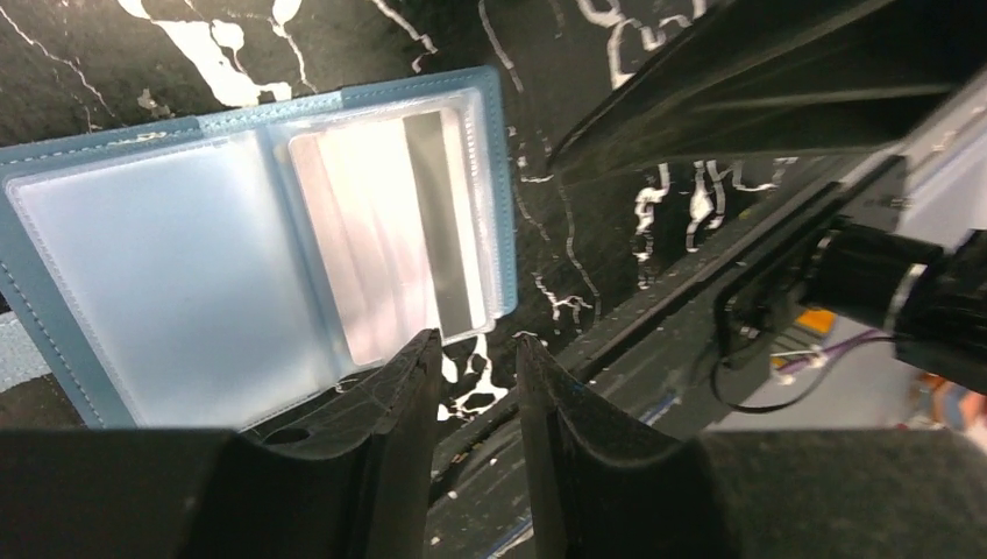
How far left or right should I steer the arm to line up with the steel-blue card holder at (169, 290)? Use centimeters.
9.3 cm left
How far does the hand have to reach forward to get level with the steel-blue card holder? Use centimeters.
1.3 cm
